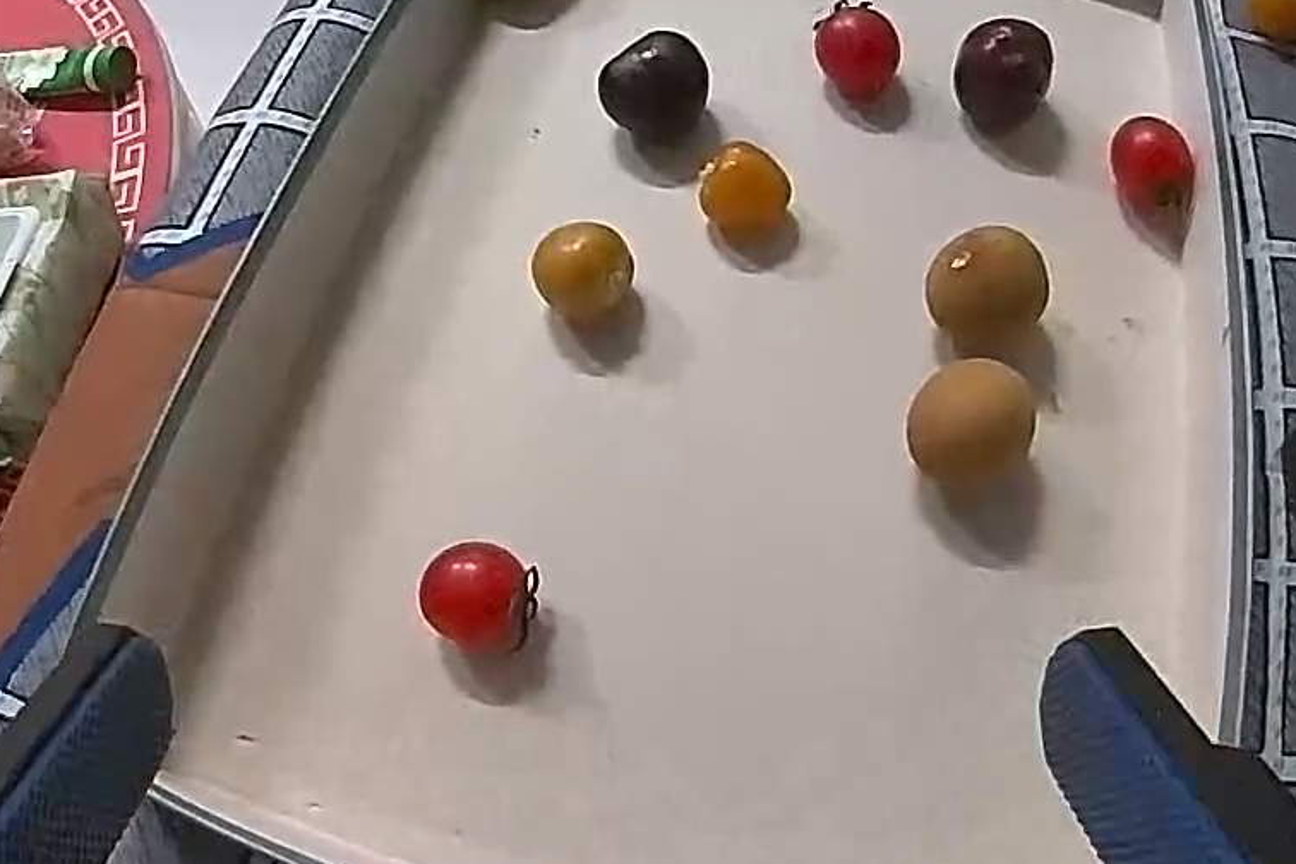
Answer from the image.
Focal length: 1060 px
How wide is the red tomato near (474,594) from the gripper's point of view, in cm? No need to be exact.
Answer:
2 cm.
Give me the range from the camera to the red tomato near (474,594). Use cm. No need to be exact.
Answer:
19 cm.
